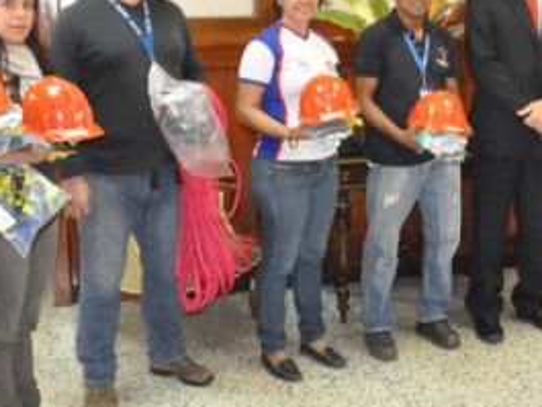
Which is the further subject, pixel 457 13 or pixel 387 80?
pixel 457 13

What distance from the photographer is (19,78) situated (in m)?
2.60

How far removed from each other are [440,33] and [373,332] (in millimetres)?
1199

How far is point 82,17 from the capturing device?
2.98 meters

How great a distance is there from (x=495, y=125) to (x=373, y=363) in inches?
41.1

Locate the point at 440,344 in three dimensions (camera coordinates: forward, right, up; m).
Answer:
(3.76, 0.68, -0.57)

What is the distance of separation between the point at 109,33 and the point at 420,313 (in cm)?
171

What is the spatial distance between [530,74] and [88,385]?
201 centimetres

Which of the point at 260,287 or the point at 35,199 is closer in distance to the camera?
the point at 35,199

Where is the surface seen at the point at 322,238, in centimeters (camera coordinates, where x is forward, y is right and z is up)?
(347, 19, -13)

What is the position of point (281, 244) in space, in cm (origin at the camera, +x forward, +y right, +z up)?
(338, 4, -14)

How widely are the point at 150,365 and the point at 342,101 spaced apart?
126 cm

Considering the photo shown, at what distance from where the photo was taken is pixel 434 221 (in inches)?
144

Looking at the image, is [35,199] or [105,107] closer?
[35,199]

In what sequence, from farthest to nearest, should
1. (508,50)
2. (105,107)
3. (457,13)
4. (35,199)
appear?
(457,13) → (508,50) → (105,107) → (35,199)

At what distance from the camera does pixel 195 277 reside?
353 centimetres

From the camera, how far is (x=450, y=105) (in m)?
3.29

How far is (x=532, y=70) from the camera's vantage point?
11.9ft

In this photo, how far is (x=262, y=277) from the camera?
11.4ft

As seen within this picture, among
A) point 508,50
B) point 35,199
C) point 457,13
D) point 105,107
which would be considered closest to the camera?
point 35,199

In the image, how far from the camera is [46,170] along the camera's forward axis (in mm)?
2899

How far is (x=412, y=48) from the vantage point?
11.4 feet

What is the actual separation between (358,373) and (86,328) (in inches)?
39.7
